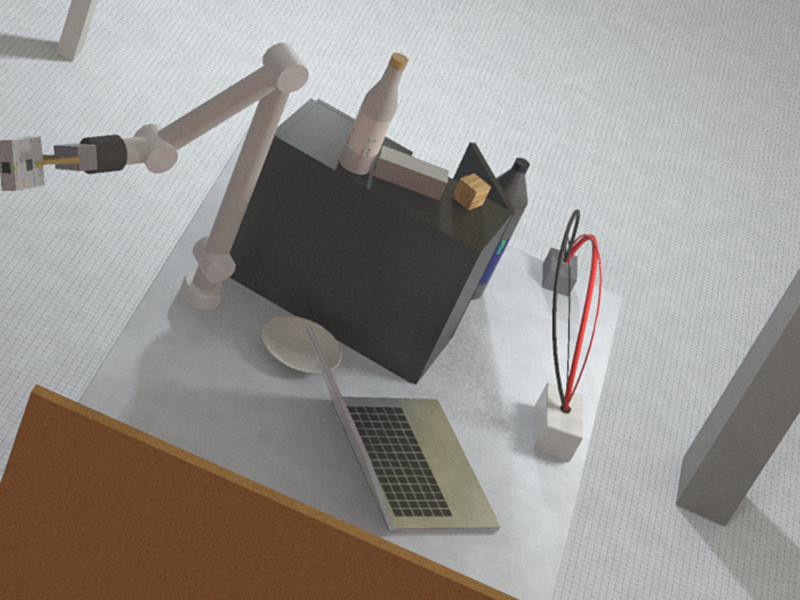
Q: Please report the distance between the lens and the bottle @ (x=373, y=119). (in centimetres) Roughly is fine.
A: 337
Q: Let me know the depth of the plate @ (x=297, y=344). (in centimetres) Roughly is fine.
A: 353
Q: Tell me which of the cube @ (x=471, y=191) and the surface at (x=574, y=523) sits nearer to the lens.
A: cube @ (x=471, y=191)
Q: How far back from the surface at (x=369, y=488) is the surface at (x=305, y=97) along the optical axis (centimetres)? Roughly is fine.
A: 231
Q: Estimate the distance between the camera and the block @ (x=411, y=173). (in centimetres) Roughly is fine.
A: 344
Q: How far from the camera would you say the surface at (x=193, y=274) is (centimetres)? Roughly is fine.
A: 352
Q: From the camera, how far is the surface at (x=389, y=450) (centimetres)? Roughly is fine.
A: 338
